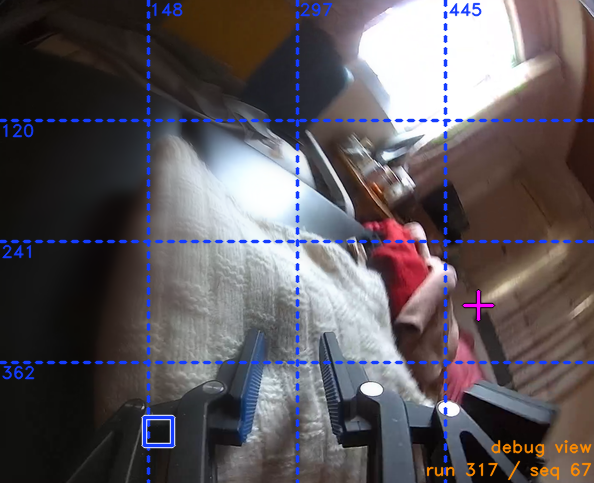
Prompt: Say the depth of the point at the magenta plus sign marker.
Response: It's about 2.41 m away.

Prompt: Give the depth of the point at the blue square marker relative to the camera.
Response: 0.05 m from the camera.

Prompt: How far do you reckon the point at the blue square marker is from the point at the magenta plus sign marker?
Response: They're about 3.24 m apart.

